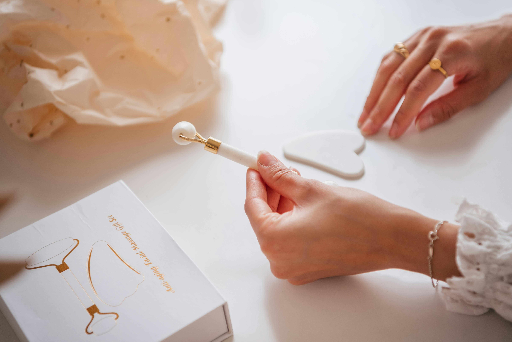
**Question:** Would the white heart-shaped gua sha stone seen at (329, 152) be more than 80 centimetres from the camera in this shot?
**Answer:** No

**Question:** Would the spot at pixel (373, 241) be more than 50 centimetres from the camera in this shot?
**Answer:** No

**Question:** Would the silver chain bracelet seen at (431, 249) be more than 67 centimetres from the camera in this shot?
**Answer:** No

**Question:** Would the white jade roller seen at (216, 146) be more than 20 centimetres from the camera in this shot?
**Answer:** Yes

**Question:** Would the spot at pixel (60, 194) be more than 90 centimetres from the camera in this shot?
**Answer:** No

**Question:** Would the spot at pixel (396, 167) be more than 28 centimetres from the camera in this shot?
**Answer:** Yes

